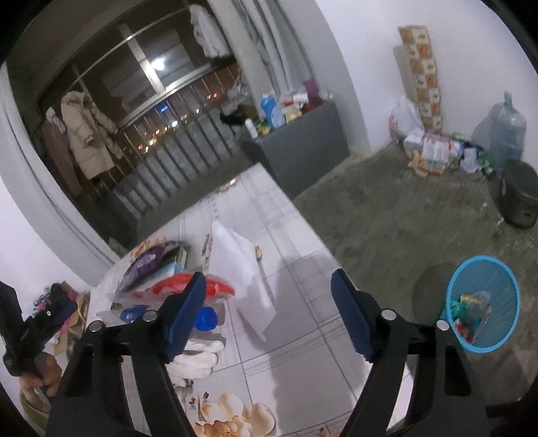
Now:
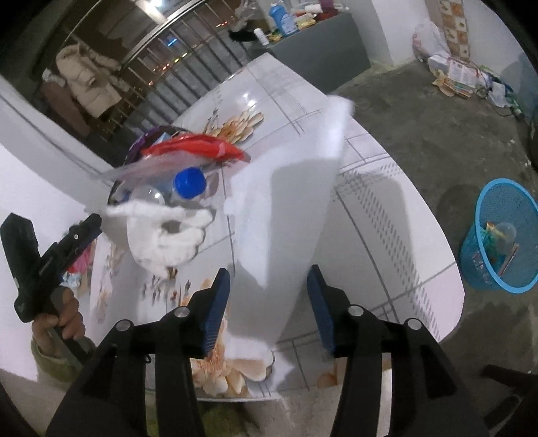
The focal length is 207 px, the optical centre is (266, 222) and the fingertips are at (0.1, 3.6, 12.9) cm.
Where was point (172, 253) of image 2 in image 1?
[190, 371]
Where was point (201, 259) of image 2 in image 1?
[217, 378]
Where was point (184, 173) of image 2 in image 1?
[201, 313]
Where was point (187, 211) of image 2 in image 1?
[205, 343]
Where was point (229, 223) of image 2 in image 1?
[239, 352]
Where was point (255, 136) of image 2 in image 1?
[255, 275]
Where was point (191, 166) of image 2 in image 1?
[206, 306]
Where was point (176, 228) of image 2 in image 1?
[191, 351]
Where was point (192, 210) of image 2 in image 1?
[208, 341]
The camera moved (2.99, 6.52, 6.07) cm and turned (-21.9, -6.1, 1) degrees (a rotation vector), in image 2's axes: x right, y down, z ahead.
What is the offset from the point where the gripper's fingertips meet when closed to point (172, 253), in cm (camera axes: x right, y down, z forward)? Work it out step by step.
Match in image 1: (190, 371)
Lens distortion: too large to triangulate
Estimated depth ≈ 19.8 cm
Right of the camera ≈ -9.7 cm
Down from the camera ≈ 3.3 cm
Offset = (right, down, depth) − fingertips = (-9.7, 3.3, 19.8) − (0.1, 3.6, 12.9) = (-9.8, -0.3, 6.9) cm
Between the fingers? no
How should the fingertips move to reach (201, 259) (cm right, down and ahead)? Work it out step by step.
Match in image 1: (217, 378)
Lens distortion: too large to triangulate
Estimated depth ≈ 18.9 cm
Right of the camera ≈ -6.2 cm
Down from the camera ≈ 3.6 cm
Offset = (right, down, depth) − fingertips = (-6.2, 3.6, 18.9) − (0.1, 3.6, 12.9) = (-6.3, 0.0, 6.0) cm
Between the fingers? no
